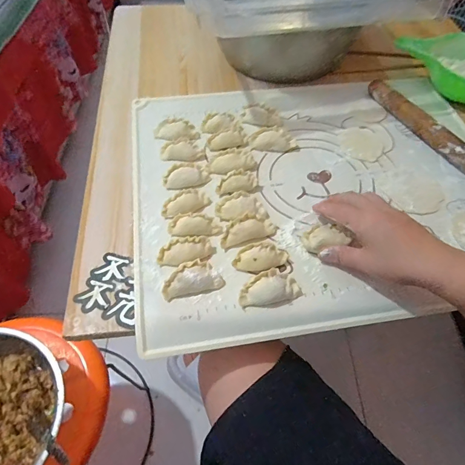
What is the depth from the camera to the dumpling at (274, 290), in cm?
37.3
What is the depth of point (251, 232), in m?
0.40
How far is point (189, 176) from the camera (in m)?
0.45
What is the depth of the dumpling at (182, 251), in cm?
39.6
